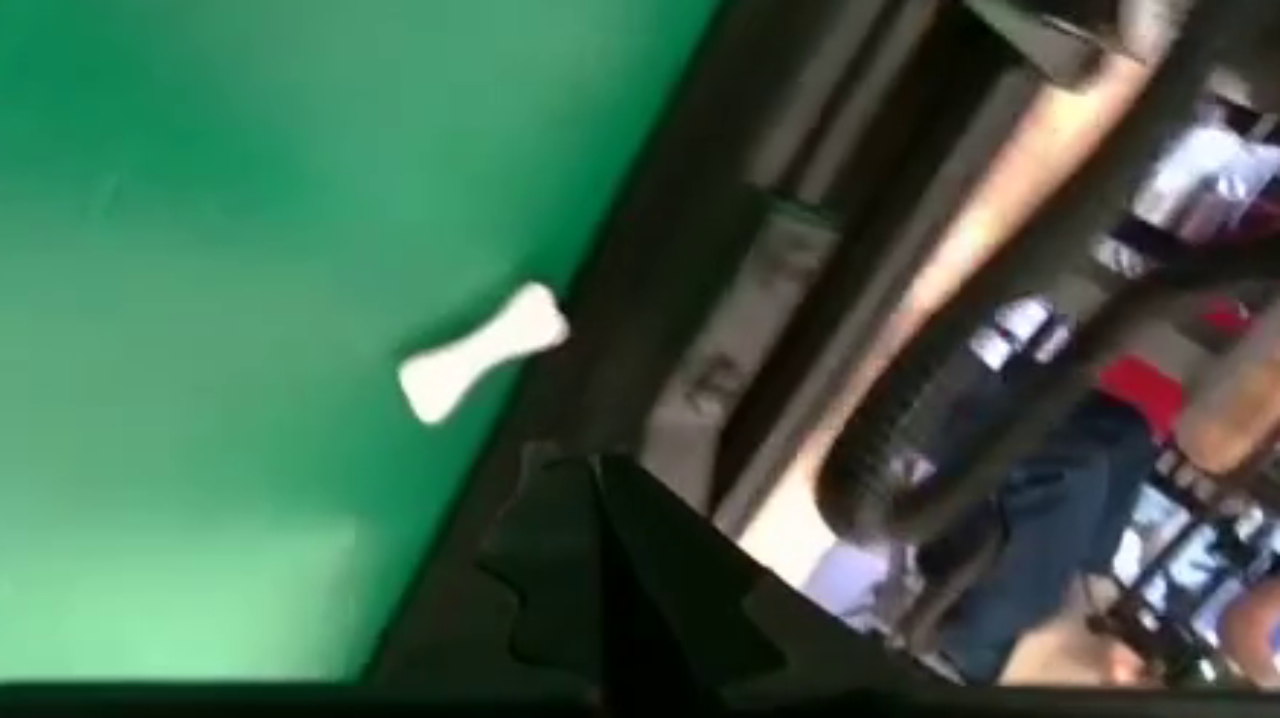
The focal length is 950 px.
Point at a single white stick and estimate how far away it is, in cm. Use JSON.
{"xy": [487, 356], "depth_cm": 12.4}
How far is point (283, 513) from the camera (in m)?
0.120
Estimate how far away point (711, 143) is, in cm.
11.8
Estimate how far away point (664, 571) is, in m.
0.076
